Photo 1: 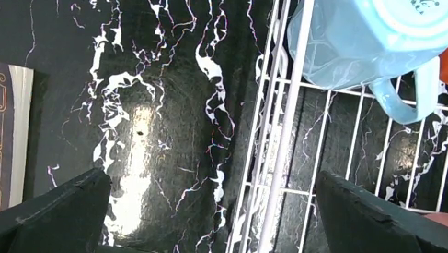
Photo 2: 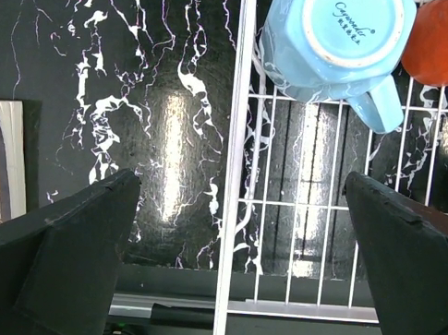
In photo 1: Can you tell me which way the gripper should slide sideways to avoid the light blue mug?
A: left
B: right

A: left

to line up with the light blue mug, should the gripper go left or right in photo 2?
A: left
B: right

B: right

